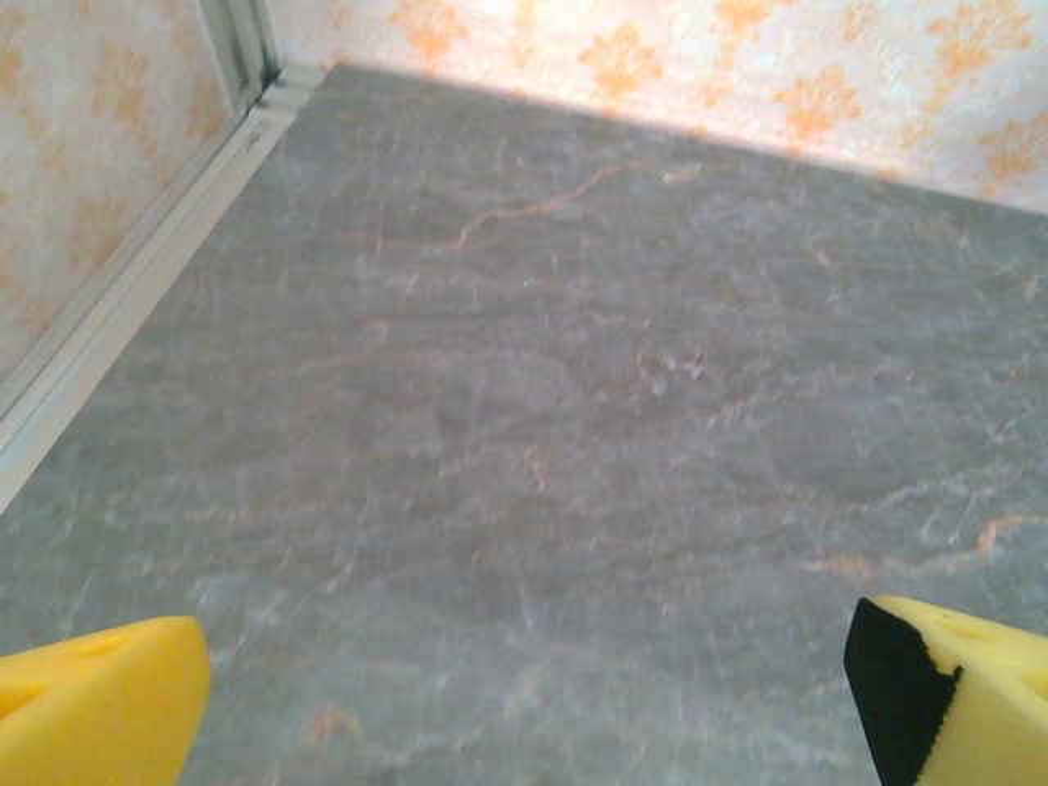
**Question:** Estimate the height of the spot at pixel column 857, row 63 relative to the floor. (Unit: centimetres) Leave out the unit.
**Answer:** 6.7

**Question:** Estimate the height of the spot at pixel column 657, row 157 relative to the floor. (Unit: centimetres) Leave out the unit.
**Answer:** 0.0

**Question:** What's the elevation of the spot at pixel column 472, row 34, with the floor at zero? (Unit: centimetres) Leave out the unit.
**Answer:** 3.5

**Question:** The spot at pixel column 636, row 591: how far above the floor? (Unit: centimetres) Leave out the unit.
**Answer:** 0.0

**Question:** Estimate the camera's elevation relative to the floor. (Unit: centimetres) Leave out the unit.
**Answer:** 28.3

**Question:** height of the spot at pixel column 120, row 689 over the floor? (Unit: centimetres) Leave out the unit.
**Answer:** 19.7

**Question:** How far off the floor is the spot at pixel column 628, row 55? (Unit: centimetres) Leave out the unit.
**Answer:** 4.2

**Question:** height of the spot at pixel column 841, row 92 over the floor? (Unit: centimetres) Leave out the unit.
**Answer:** 4.7

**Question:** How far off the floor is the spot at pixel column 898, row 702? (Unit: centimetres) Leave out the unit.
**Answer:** 19.7

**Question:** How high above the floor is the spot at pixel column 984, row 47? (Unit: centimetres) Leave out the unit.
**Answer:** 9.0

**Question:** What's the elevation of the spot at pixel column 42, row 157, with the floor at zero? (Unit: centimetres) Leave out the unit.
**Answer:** 3.3

